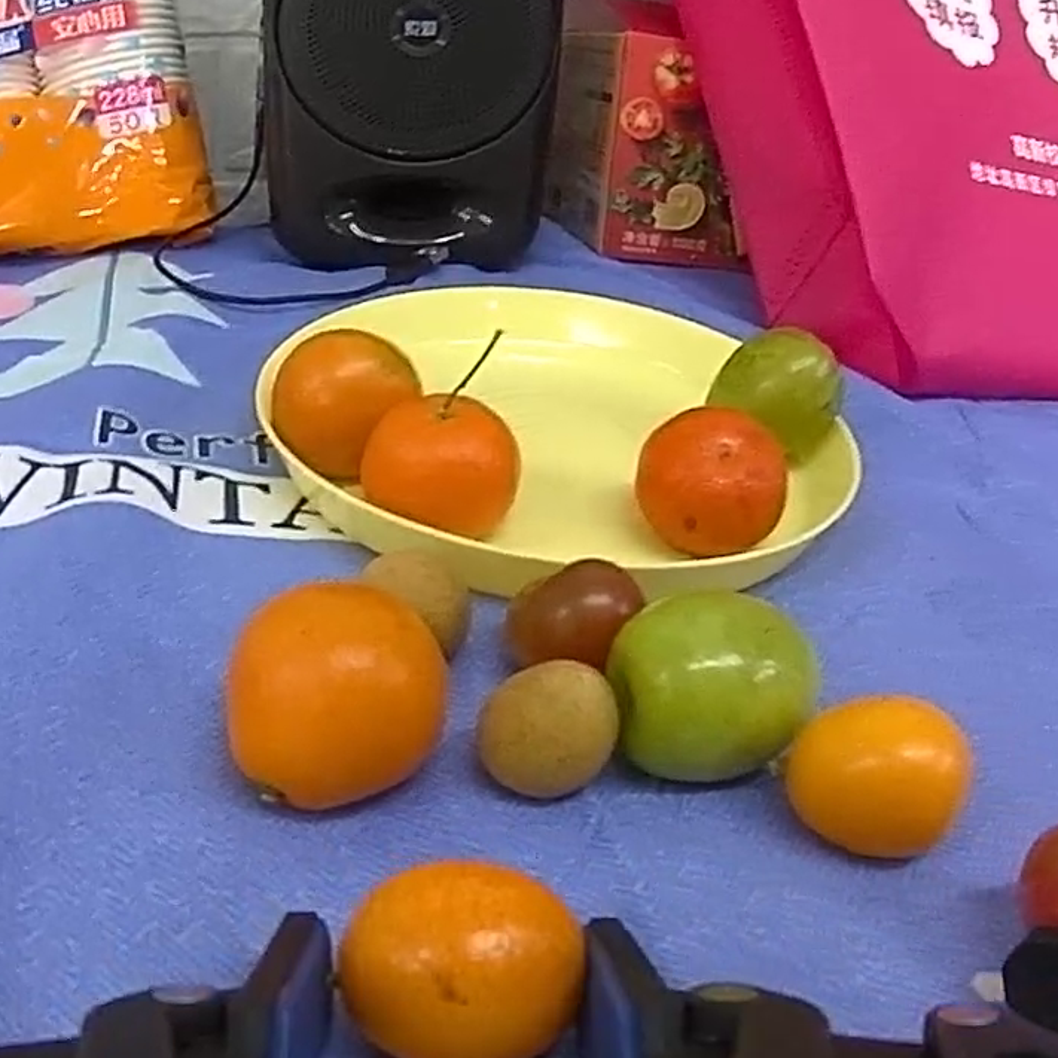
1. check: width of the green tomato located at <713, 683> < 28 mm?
no
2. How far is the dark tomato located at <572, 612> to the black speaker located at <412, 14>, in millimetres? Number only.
316
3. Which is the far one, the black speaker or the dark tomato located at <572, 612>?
black speaker
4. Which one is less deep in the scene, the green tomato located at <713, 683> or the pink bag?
green tomato
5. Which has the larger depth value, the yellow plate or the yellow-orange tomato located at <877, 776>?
yellow plate
